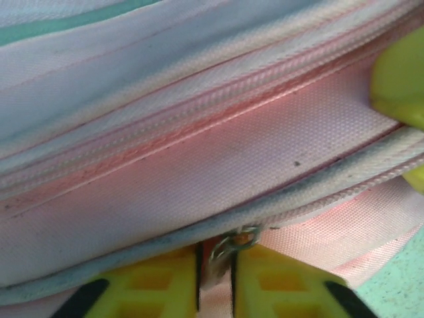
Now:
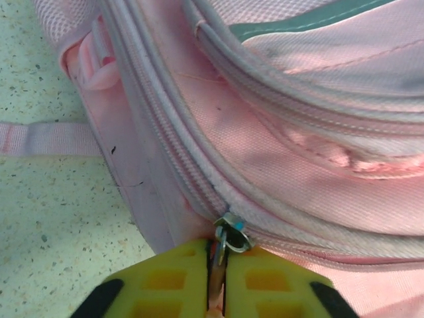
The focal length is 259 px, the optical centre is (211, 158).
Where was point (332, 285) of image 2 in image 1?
on the gripper
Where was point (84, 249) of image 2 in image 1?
out of view
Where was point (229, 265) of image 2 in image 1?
on the gripper
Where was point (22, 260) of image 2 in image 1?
out of view
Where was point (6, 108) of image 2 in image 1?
out of view
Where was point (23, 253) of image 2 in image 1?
out of view
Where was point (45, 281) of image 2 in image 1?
out of view
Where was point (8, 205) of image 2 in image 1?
out of view
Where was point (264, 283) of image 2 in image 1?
on the gripper
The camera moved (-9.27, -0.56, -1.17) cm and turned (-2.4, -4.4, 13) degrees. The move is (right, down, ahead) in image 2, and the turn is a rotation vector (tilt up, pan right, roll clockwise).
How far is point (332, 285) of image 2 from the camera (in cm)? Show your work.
In image 1: it moves with the camera, so can't triangulate
Estimated depth ≈ 6.0 cm
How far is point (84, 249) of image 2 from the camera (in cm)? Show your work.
In image 1: out of view, so can't triangulate
Estimated depth ≈ 18.9 cm
